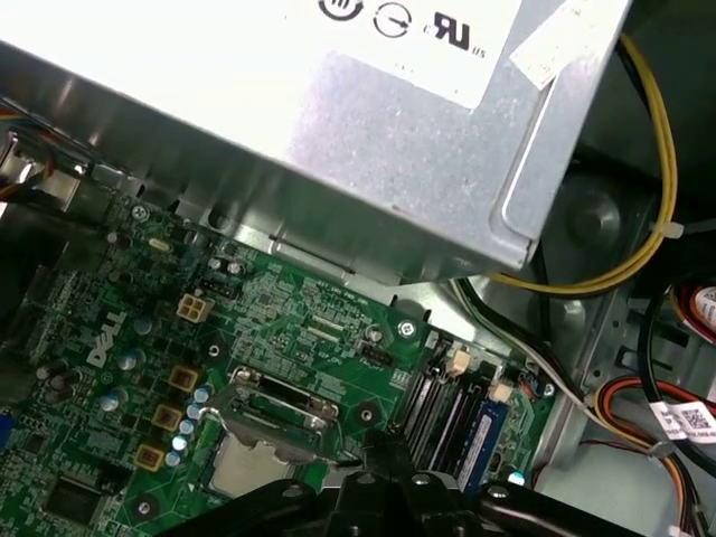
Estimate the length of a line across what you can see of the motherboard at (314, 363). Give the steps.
Physical size ~ 22.7 cm
Endpoints: (17, 363), (520, 363)
Apparent size = 520 - 17 = 503 px
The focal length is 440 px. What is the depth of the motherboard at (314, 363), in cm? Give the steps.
Depth = focal length * physical size / apparent size = 440 * 22.7 / 503 = 19.9 cm
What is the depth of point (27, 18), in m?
0.064
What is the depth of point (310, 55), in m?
0.066
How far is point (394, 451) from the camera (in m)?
0.135
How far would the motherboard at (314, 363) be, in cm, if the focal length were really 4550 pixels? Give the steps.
Depth = focal length * physical size / apparent size = 4550 * 22.7 / 503 = 205.3 cm
